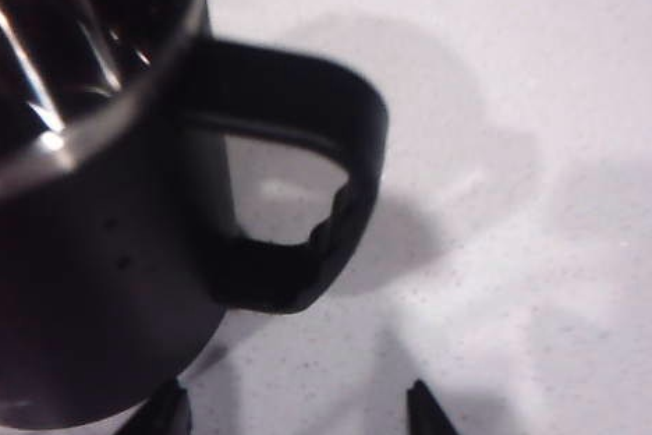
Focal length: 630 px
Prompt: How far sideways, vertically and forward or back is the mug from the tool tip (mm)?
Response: The mug is 36 millimetres to the left, 15 millimetres up and 15 millimetres forward.

